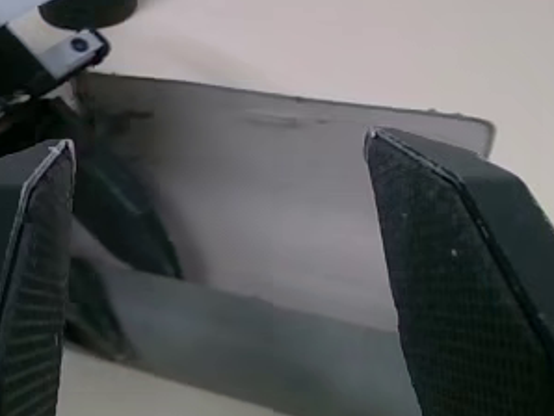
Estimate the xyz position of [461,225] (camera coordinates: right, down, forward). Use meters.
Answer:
(0.018, 0.001, 0.078)

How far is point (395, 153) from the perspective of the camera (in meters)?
0.097

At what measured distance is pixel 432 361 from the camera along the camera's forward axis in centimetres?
8.6

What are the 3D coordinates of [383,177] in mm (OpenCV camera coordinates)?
(14, -4, 101)

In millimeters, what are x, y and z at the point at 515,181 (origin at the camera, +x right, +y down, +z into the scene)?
(24, -3, 82)

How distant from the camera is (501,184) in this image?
81 millimetres

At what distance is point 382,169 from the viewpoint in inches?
4.02

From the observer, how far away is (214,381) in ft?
0.736

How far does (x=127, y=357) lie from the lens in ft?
0.741

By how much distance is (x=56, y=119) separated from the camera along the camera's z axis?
233mm

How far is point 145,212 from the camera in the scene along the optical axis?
0.234m

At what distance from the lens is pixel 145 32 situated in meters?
0.410
